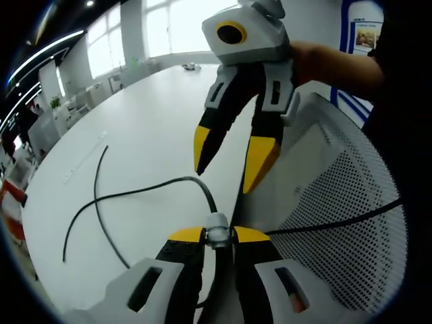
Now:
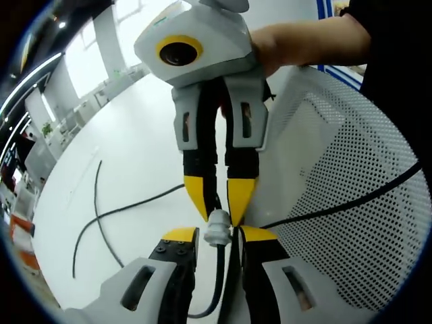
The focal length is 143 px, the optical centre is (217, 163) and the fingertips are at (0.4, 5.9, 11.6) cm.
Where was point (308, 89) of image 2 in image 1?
[318, 117]
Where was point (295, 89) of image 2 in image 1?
[306, 115]
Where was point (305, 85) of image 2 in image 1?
[316, 113]
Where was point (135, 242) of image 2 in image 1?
[131, 229]
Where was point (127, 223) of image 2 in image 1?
[125, 209]
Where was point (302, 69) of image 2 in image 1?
[317, 99]
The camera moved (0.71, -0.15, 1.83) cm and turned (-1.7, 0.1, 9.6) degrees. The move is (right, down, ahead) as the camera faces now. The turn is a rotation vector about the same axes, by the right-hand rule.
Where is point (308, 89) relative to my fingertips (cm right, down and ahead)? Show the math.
Same point in image 1: (318, 117)
Lens distortion: too large to triangulate
Depth by eye: about 14.2 cm
Right of the camera: about 12.0 cm
Down from the camera: about -9.8 cm
Offset = (right, down, depth) - fingertips = (12.0, -9.8, 14.2) - (0.4, 5.9, 11.6) = (11.6, -15.7, 2.6) cm
Would the fingertips close on that exact spot? no
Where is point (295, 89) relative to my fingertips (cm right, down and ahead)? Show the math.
Same point in image 1: (306, 115)
Lens distortion: too large to triangulate
Depth by eye: about 16.0 cm
Right of the camera: about 11.0 cm
Down from the camera: about -10.5 cm
Offset = (right, down, depth) - fingertips = (11.0, -10.5, 16.0) - (0.4, 5.9, 11.6) = (10.6, -16.4, 4.4) cm
Would the fingertips close on that exact spot? no
